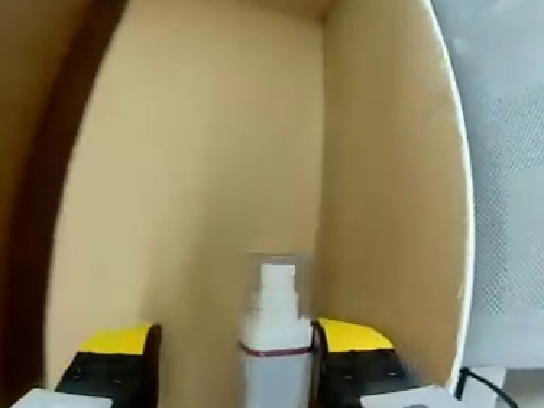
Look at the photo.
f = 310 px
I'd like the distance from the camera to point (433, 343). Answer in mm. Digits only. 72
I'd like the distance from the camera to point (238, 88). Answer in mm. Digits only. 153
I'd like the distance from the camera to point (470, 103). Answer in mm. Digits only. 261
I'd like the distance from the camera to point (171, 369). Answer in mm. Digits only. 118
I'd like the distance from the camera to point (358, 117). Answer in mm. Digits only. 132
